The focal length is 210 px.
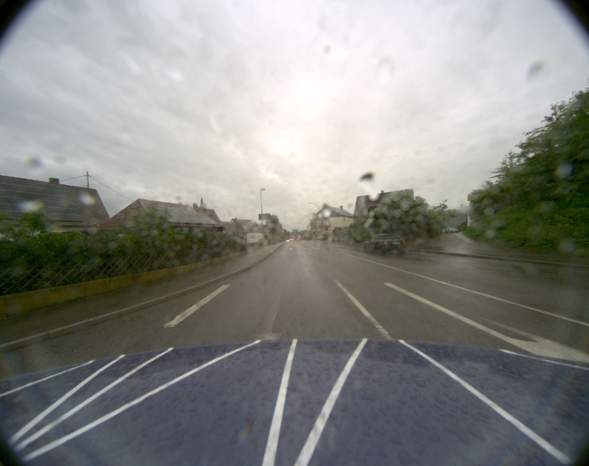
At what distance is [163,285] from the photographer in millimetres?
7222

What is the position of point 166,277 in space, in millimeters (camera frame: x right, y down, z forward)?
(-4747, 1548, 7604)

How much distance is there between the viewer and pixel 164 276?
7.52 meters

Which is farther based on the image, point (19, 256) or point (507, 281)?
point (507, 281)

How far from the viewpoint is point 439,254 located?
43.1 ft

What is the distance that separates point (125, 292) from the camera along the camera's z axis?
6338mm

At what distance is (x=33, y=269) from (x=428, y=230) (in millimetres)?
25172

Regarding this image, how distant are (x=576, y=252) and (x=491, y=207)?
1615cm

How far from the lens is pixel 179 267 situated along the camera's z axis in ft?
28.7

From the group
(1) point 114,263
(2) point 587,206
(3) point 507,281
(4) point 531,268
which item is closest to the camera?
(1) point 114,263

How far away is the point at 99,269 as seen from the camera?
5870 millimetres

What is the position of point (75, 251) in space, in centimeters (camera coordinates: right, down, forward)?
(-595, 42, 558)

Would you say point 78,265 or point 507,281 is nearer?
point 78,265

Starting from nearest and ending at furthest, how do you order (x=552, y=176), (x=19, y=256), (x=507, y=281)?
(x=19, y=256)
(x=507, y=281)
(x=552, y=176)

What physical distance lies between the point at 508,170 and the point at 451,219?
32772mm

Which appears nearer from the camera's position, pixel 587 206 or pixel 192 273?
pixel 192 273

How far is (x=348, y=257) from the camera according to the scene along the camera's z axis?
14455 millimetres

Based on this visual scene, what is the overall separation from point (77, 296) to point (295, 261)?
927cm

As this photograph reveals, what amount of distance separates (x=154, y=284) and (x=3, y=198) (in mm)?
24400

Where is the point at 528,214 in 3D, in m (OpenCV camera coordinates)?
(15.90, -1.38, 14.10)

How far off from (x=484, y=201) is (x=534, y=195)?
28.3 ft

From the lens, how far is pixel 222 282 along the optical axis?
294 inches

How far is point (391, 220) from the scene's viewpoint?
21523 millimetres
